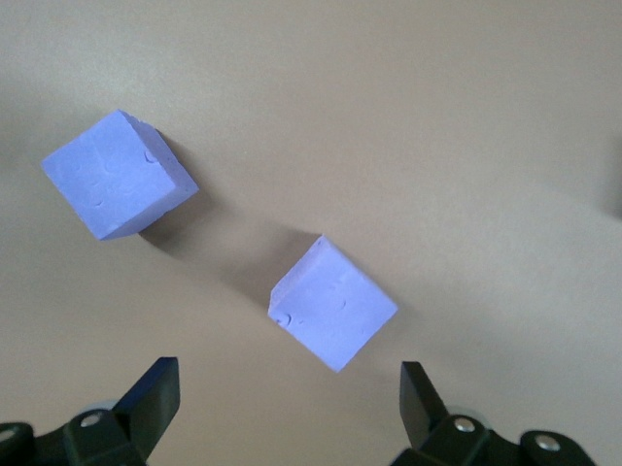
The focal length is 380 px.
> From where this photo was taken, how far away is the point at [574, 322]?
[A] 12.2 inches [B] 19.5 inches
A
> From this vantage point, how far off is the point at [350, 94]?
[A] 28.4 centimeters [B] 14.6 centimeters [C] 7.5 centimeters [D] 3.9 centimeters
A
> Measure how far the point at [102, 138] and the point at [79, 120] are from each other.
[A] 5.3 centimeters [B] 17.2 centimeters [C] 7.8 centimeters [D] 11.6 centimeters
C
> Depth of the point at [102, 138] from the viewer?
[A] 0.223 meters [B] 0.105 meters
A
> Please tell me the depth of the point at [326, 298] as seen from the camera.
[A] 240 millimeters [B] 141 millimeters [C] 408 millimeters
A
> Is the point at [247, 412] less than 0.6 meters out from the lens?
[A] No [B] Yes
B
